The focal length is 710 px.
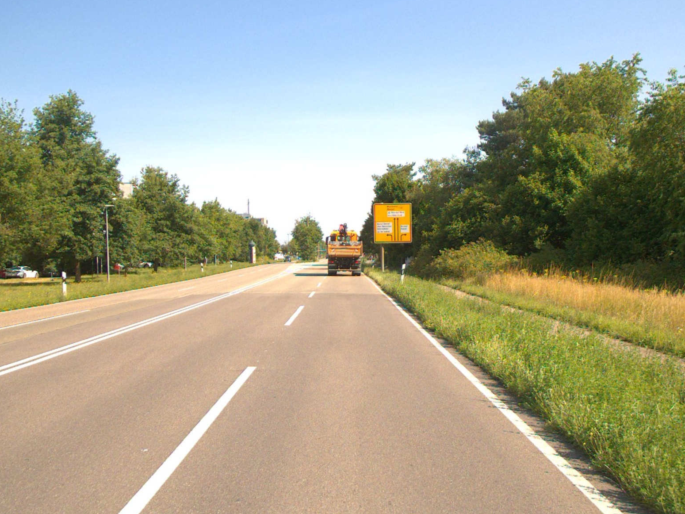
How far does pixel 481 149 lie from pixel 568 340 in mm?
57577

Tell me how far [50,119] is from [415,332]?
160ft

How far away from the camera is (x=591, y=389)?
21.8ft

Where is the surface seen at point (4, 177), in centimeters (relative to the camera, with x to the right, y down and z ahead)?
(-1933, -434, 4151)

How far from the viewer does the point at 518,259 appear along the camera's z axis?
1530 inches

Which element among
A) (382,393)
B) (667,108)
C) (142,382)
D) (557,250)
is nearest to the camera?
(382,393)

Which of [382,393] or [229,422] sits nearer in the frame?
[229,422]

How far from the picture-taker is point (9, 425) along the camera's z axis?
6.59m

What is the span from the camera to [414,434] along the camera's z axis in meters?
6.30

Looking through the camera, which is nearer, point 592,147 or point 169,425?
point 169,425

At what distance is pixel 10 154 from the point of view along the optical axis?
44.5 m

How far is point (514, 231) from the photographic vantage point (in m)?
43.6

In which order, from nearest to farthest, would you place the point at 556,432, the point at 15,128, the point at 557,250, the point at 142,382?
1. the point at 556,432
2. the point at 142,382
3. the point at 557,250
4. the point at 15,128

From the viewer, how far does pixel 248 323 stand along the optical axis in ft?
53.7

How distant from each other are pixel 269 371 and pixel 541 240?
35.8 metres

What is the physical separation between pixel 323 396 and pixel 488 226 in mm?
38388

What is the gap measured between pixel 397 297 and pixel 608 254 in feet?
47.4

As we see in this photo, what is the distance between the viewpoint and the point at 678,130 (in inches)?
1253

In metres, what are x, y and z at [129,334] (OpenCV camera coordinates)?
(-4.10, 1.42, 13.90)

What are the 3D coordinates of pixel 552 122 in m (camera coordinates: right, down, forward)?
(14.42, -8.78, 48.52)

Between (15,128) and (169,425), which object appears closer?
(169,425)

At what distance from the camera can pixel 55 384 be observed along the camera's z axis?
859 centimetres

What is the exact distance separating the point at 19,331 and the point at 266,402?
1047 centimetres
